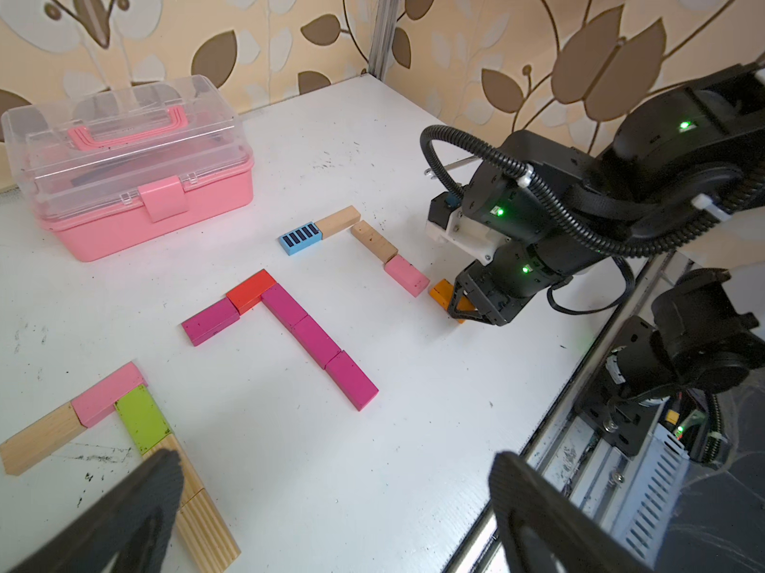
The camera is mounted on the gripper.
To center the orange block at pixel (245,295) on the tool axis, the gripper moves 0.115 m left and 0.102 m down.
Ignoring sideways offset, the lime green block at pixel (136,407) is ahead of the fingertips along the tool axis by 0.169 m.
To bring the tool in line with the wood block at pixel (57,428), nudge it left.
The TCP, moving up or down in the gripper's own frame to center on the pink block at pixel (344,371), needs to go 0.155 m down.
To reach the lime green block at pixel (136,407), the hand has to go left.
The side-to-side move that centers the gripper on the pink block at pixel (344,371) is 0.007 m right.
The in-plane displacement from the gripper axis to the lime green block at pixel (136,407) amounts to 0.199 m left and 0.155 m down.
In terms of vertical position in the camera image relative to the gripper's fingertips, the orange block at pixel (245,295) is further up.
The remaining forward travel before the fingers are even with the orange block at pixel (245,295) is 0.288 m.
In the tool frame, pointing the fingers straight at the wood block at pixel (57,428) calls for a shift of 0.264 m left and 0.160 m down.
